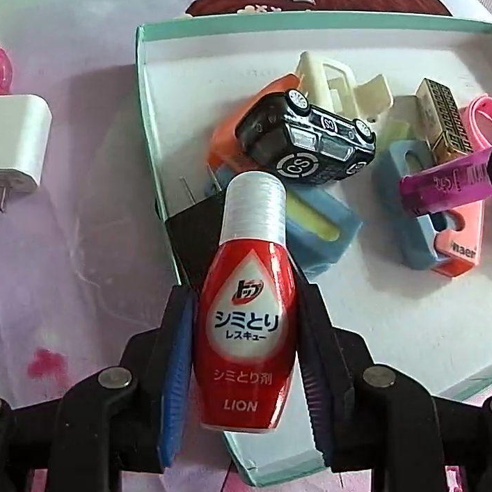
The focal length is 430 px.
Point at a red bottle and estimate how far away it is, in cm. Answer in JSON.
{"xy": [248, 298], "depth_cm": 10.9}
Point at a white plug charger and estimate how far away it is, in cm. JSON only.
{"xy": [8, 129], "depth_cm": 18.3}
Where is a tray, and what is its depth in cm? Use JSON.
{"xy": [468, 330], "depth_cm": 19.8}
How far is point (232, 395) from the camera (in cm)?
10.1
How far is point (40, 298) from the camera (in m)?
0.171
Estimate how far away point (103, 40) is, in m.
0.250
